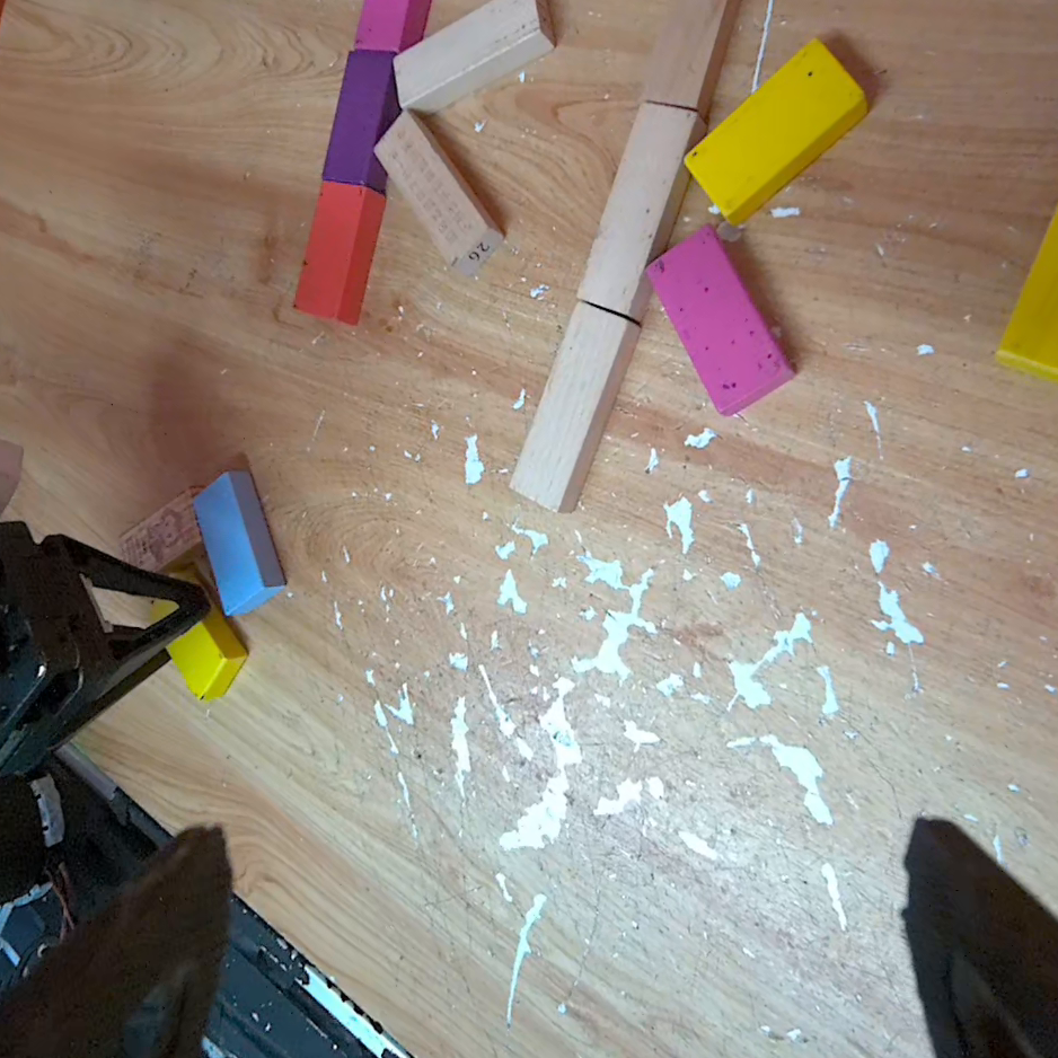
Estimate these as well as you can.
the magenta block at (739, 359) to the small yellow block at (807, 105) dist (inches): 3.4
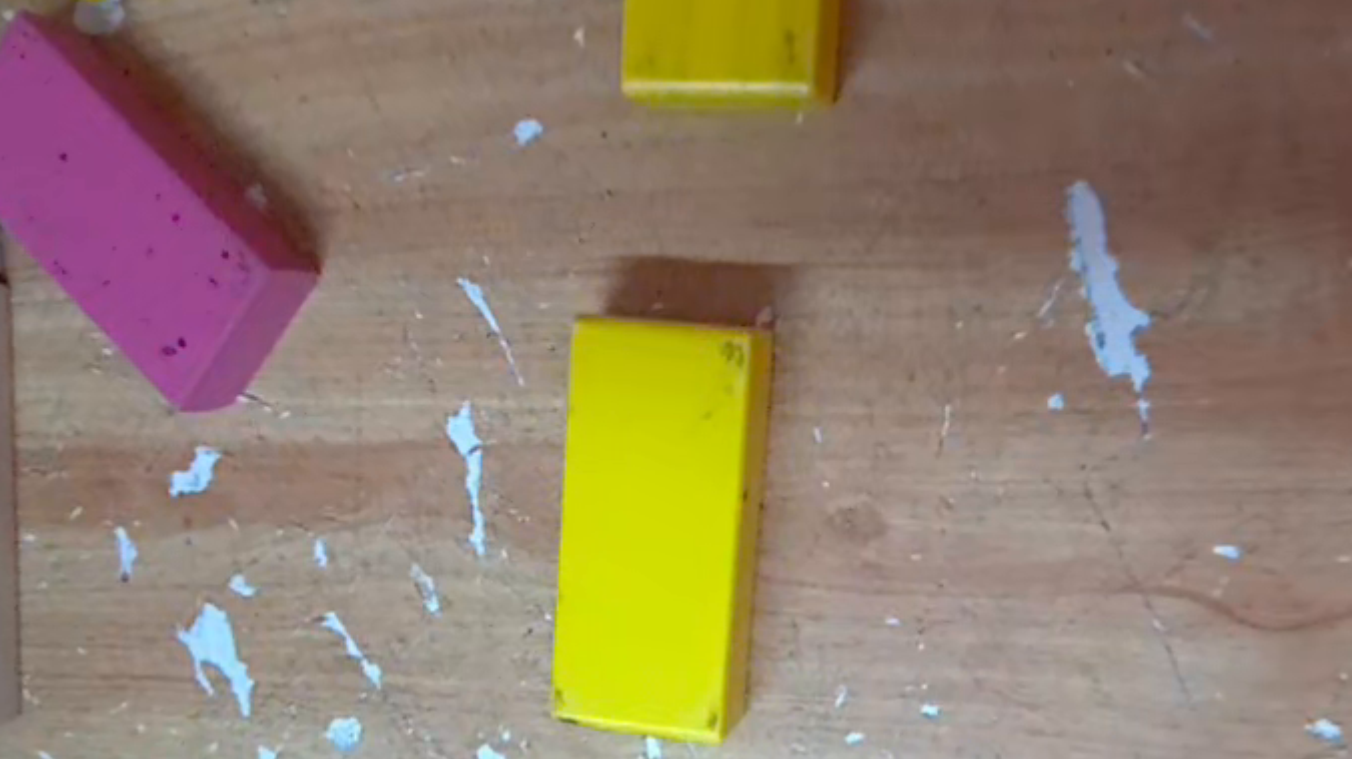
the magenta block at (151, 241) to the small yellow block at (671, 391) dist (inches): 3.6
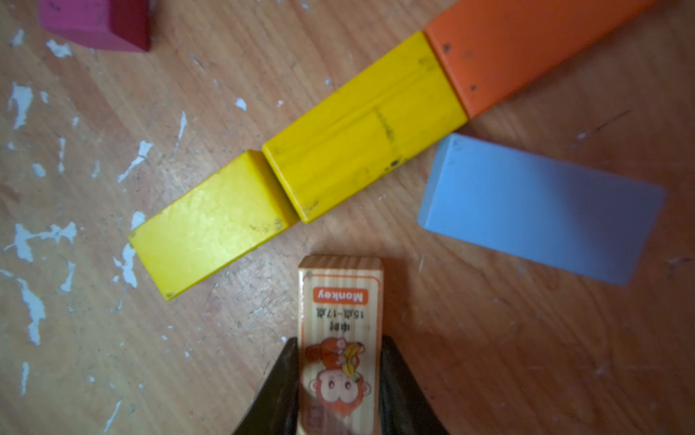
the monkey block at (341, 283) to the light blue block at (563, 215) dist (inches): 2.7
